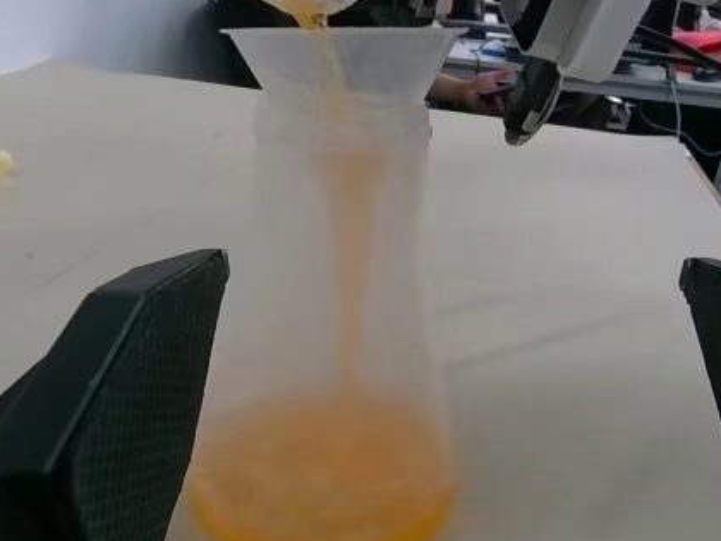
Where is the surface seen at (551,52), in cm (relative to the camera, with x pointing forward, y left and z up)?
(16.9, -4.9, 5.6)

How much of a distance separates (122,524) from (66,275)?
283 mm

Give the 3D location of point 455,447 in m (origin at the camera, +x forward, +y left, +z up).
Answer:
(0.215, -0.030, -0.056)

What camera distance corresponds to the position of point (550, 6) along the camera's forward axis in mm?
159

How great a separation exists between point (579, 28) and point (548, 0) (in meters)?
0.01

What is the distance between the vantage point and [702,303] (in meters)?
0.09

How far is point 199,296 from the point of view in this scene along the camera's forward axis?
0.09 metres

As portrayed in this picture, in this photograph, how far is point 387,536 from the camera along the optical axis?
187mm

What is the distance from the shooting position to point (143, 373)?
0.235ft

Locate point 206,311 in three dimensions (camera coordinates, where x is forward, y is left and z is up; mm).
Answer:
(93, 21, -5)

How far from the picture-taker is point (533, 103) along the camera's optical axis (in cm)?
19.8

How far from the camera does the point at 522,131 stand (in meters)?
0.21

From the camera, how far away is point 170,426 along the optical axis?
0.08m

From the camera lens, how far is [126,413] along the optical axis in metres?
0.07
